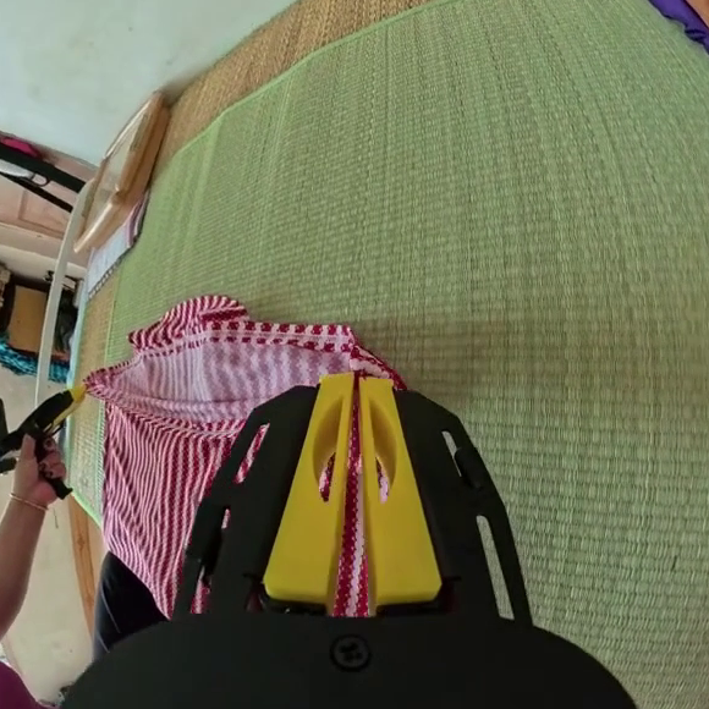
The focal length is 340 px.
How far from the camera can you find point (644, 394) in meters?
0.15

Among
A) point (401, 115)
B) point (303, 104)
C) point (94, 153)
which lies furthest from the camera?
point (94, 153)

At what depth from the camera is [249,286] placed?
0.37 meters

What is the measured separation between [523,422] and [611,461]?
6.0 centimetres

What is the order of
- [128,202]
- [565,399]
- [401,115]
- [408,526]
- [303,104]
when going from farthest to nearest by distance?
1. [128,202]
2. [303,104]
3. [401,115]
4. [565,399]
5. [408,526]

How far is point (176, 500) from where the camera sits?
1.173ft

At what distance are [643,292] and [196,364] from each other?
0.42 m

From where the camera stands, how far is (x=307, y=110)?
0.37 m

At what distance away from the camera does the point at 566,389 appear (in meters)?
0.18

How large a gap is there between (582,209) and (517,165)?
0.202 feet

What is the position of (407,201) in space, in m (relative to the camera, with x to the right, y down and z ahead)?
(0.044, -0.129, 0.272)

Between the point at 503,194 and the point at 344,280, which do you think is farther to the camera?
the point at 344,280

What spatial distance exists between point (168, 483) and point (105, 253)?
0.67 m

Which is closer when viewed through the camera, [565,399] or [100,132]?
[565,399]

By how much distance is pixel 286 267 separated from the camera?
0.34 metres

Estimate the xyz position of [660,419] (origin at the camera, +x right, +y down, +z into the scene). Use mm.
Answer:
(175, 32, 145)

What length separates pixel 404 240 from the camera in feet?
0.88

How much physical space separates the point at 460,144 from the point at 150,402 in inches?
19.53

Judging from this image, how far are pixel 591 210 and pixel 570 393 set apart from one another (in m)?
0.12

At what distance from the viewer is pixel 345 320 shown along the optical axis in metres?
0.29

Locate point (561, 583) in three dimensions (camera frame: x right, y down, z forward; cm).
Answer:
(12.8, 13.6, 15.5)

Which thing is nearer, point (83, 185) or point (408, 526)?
point (408, 526)

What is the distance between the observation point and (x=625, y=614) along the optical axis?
0.414ft
